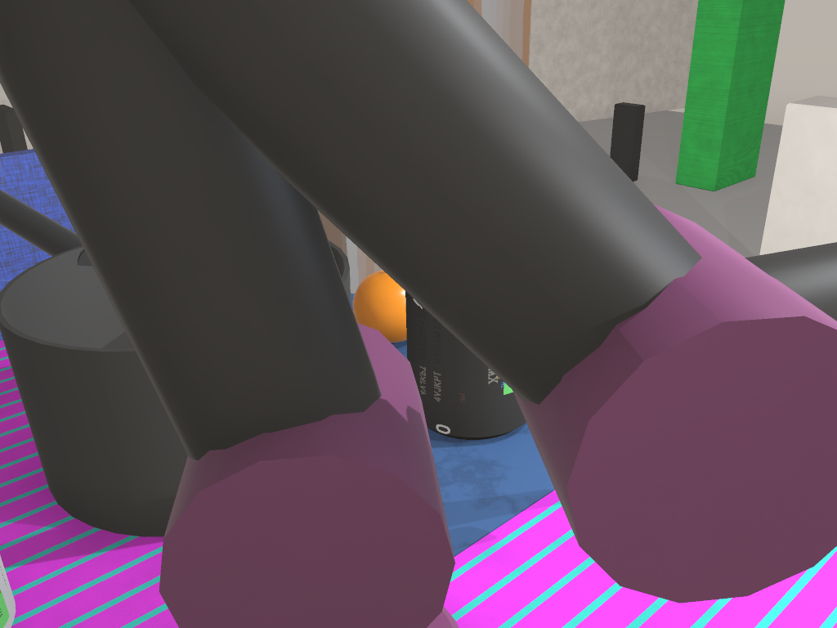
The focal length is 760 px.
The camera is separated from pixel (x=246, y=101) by 0.171 m.
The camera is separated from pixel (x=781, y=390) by 0.174 m.
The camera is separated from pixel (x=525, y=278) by 0.179 m.
